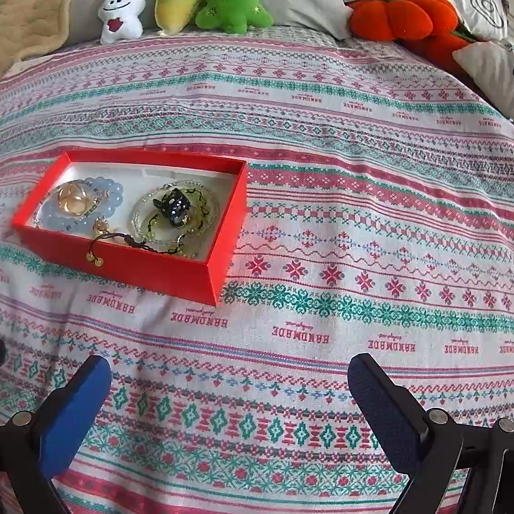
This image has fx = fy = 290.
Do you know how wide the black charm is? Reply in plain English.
The width of the black charm is 20 millimeters.
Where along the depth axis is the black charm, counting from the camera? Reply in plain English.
Along the camera's viewing axis, the black charm is 188 millimeters out.
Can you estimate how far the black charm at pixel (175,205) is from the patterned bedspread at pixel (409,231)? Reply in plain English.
Between the patterned bedspread at pixel (409,231) and the black charm at pixel (175,205), the distance is 208 millimeters.
